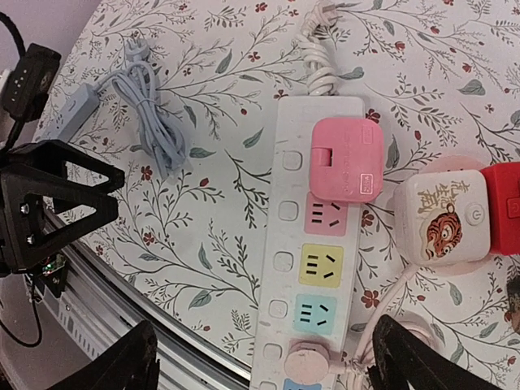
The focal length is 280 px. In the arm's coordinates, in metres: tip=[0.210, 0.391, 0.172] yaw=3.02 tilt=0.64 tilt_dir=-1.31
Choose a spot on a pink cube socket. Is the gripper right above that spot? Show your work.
Pink cube socket: at (347, 153)
Spot straight below the gripper: (306, 282)
Error right in the picture ≈ 0.036 m
Error up in the picture ≈ 0.097 m
Picture right, in the arm's axes = (cos(yaw), sin(yaw)) = (cos(3.02), sin(3.02)) = (-0.993, 0.121)
Picture up, in the arm's axes = (-sin(yaw), cos(yaw)) = (-0.121, -0.993)
Move = error right × picture right + error up × picture up = 0.036 × (-0.993, 0.121) + 0.097 × (-0.121, -0.993) = (-0.047, -0.092) m
Target = tip + move = (0.210, 0.391) + (-0.047, -0.092) = (0.163, 0.299) m
Length of the move = √((-0.047)² + (-0.092)²) = 0.103 m
Lined up (within 0.02 m)? 0.103 ≥ 0.02, so no
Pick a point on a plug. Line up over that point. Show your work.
Plug: at (138, 49)
Spot straight below the gripper: (306, 282)
Error right in the picture ≈ -0.214 m
Error up in the picture ≈ 0.292 m
Picture right, in the arm's axes = (cos(yaw), sin(yaw)) = (cos(3.02), sin(3.02)) = (-0.993, 0.121)
Picture up, in the arm's axes = (-sin(yaw), cos(yaw)) = (-0.121, -0.993)
Move = error right × picture right + error up × picture up = -0.214 × (-0.993, 0.121) + 0.292 × (-0.121, -0.993) = (0.177, -0.316) m
Target = tip + move = (0.210, 0.391) + (0.177, -0.316) = (0.387, 0.075) m
Length of the move = √(0.177² + (-0.316)²) = 0.362 m
Lined up before moving (within 0.02 m)? 0.362 ≥ 0.02, so no
